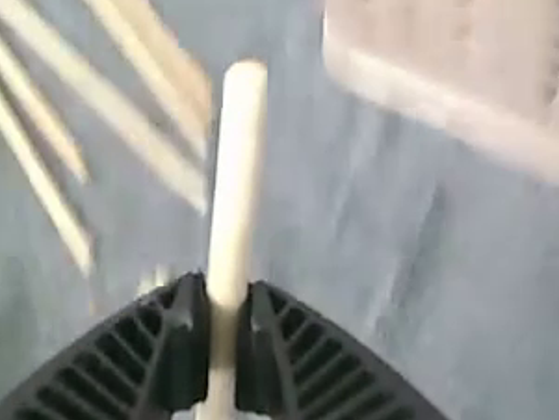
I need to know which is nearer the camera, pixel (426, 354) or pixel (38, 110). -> pixel (426, 354)
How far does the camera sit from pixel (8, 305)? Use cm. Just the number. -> 29.7
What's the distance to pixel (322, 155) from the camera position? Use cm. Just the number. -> 29.1
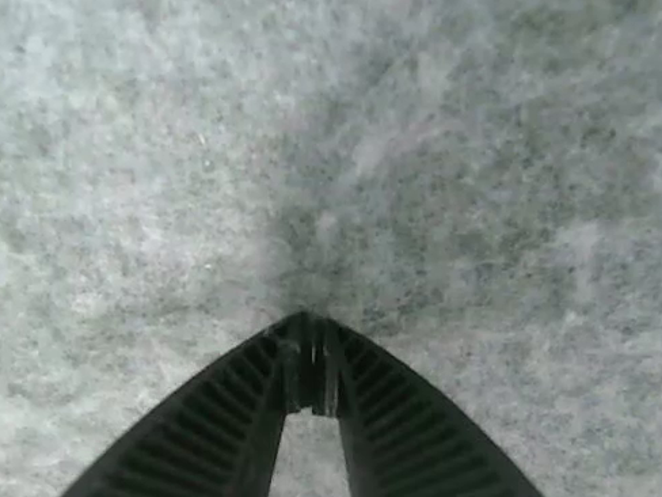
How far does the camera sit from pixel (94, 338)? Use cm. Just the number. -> 12.5
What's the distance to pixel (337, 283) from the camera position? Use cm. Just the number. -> 11.7
